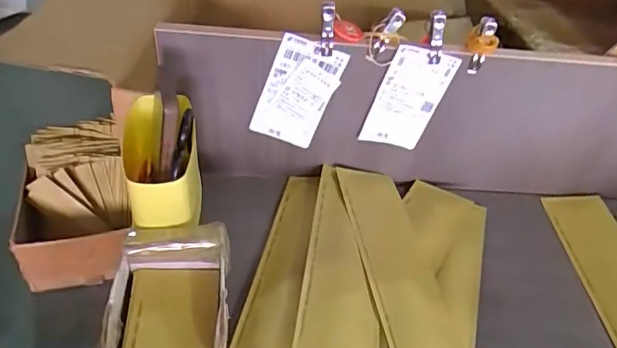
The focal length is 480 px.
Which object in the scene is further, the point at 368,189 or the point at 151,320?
the point at 368,189

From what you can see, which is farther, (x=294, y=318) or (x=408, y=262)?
(x=408, y=262)

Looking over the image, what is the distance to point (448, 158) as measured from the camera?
24.07 inches

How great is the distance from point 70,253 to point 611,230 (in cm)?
107.9

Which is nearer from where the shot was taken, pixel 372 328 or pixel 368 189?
pixel 372 328

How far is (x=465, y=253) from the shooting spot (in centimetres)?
55.0

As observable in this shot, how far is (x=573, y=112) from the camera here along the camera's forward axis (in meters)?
0.551

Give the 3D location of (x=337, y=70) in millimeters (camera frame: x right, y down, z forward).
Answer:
(32, -115, 535)

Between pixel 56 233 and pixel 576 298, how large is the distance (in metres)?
1.117

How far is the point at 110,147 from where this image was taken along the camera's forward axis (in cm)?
127.9

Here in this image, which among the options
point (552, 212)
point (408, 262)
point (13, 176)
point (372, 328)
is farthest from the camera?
point (13, 176)

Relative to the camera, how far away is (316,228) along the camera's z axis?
534 millimetres

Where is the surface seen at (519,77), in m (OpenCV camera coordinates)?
(0.233, -0.106, 0.531)

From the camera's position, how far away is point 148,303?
46.2cm

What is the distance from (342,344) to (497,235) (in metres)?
0.276

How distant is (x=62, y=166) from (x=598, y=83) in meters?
1.179

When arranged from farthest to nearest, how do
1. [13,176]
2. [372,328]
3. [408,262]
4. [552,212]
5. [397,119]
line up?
1. [13,176]
2. [552,212]
3. [397,119]
4. [408,262]
5. [372,328]

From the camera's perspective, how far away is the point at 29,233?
1.181 meters

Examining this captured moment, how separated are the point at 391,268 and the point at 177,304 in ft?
0.725

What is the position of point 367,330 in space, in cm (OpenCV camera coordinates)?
(5.3, 14.1, 43.2)

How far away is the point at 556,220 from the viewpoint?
62.4cm

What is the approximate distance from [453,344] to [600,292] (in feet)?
0.672

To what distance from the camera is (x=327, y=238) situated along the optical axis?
52.5cm
